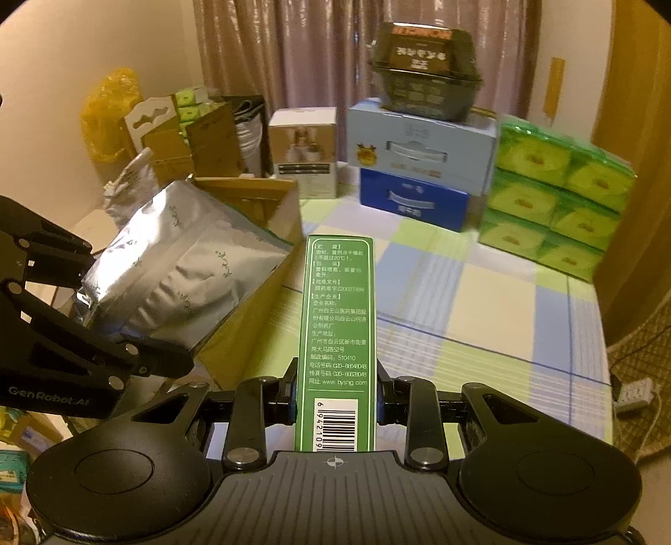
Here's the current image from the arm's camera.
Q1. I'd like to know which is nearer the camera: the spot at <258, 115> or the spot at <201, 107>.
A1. The spot at <201, 107>.

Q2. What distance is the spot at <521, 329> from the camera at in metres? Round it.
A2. About 0.4 metres.

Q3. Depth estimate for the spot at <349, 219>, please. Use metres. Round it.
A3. About 0.6 metres.

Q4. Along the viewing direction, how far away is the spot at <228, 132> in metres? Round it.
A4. About 1.3 metres.

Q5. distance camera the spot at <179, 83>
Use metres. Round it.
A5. About 1.6 metres.

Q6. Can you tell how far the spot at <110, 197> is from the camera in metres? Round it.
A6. About 0.9 metres.

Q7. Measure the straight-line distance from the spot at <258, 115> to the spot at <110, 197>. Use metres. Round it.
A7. About 0.9 metres.

